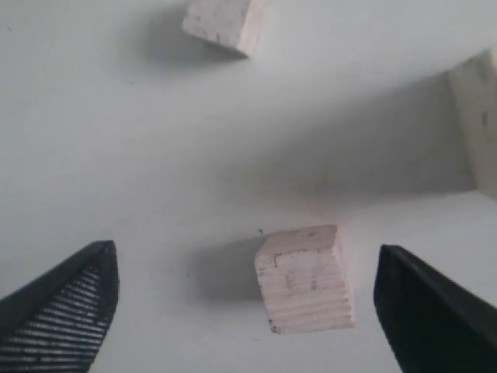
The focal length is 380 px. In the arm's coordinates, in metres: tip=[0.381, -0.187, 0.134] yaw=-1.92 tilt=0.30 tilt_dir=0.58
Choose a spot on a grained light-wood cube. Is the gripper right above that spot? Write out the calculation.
Grained light-wood cube: pixel (300, 266)
Where the gripper would land: (301, 177)
Offset right in the picture ~ 0.006 m
Offset up in the picture ~ -0.042 m
Picture right, in the arm's axes = (cos(yaw), sin(yaw)) = (cos(-1.92), sin(-1.92)) = (-0.342, -0.940)
Picture up, in the arm's axes = (-sin(yaw), cos(yaw)) = (0.940, -0.342)
Move = offset right * picture right + offset up * picture up = 0.006 * (-0.342, -0.940) + (-0.042) * (0.940, -0.342) = (-0.042, 0.009) m
New position = tip + move = (0.381, -0.187) + (-0.042, 0.009) = (0.339, -0.178) m
Distance to move = sqrt((-0.042)**2 + 0.009**2) = 0.043 m
Lined up (within 0.02 m)? 0.043 >= 0.02, so no
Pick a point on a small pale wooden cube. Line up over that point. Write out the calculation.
Small pale wooden cube: pixel (228, 23)
Where the gripper would land: (301, 177)
Offset right in the picture ~ -0.043 m
Offset up in the picture ~ 0.096 m
Picture right, in the arm's axes = (cos(yaw), sin(yaw)) = (cos(-1.92), sin(-1.92)) = (-0.342, -0.940)
Picture up, in the arm's axes = (-sin(yaw), cos(yaw)) = (0.940, -0.342)
Move = offset right * picture right + offset up * picture up = -0.043 * (-0.342, -0.940) + 0.096 * (0.940, -0.342) = (0.105, 0.008) m
New position = tip + move = (0.381, -0.187) + (0.105, 0.008) = (0.486, -0.179) m
Distance to move = sqrt(0.105**2 + 0.008**2) = 0.105 m
Lined up before the move (within 0.02 m)? 0.105 >= 0.02, so no
